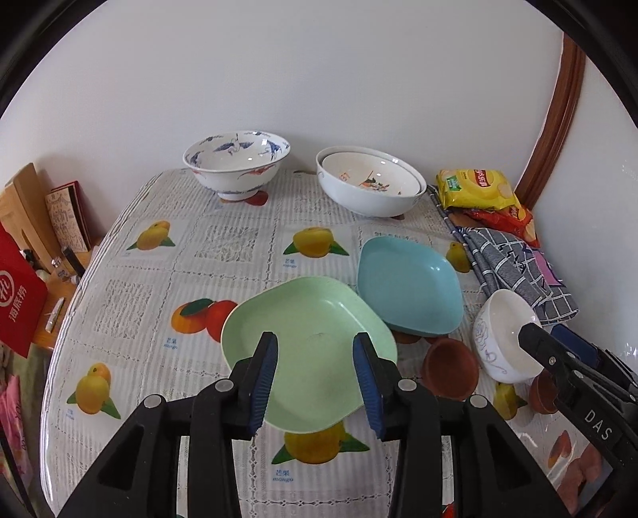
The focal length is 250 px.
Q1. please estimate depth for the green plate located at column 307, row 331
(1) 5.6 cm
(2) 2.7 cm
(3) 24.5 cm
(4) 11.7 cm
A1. 3

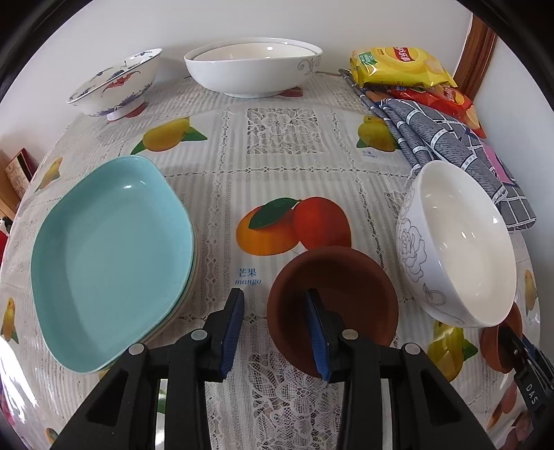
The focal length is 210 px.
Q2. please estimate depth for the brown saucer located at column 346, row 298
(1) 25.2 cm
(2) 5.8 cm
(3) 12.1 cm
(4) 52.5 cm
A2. 3

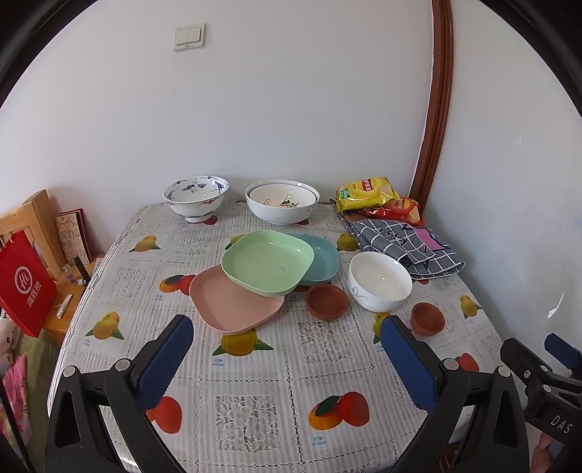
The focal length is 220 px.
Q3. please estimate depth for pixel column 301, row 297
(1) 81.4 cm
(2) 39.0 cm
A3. 2

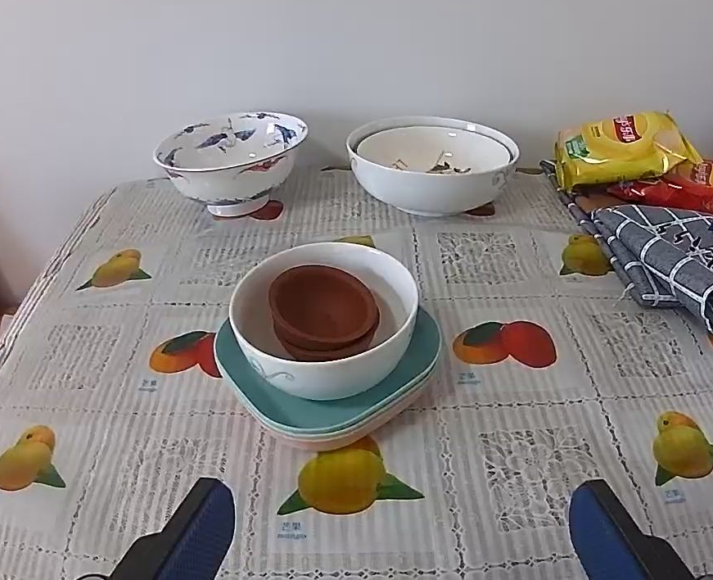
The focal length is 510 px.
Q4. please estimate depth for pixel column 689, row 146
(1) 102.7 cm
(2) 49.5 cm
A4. 2

